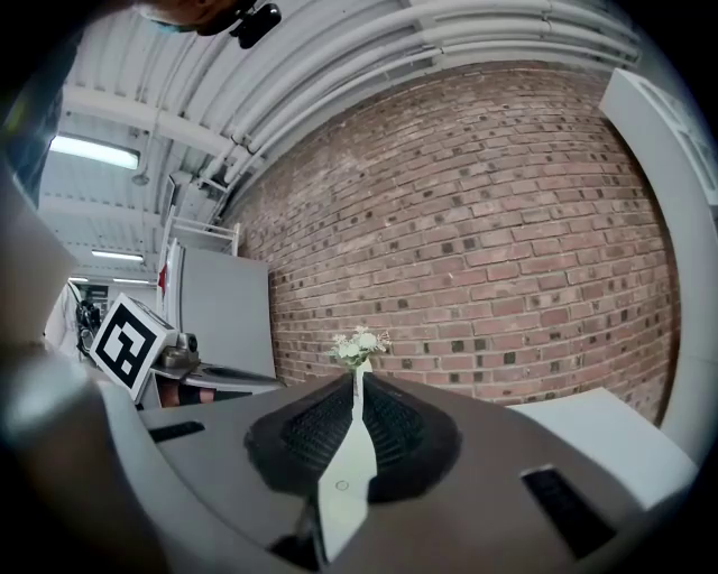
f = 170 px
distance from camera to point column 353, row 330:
28.7 in
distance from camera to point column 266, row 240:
44.1 in
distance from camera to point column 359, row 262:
28.8 in
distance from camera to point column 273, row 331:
40.1 in
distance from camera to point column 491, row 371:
17.9 in
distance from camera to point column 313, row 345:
33.0 in
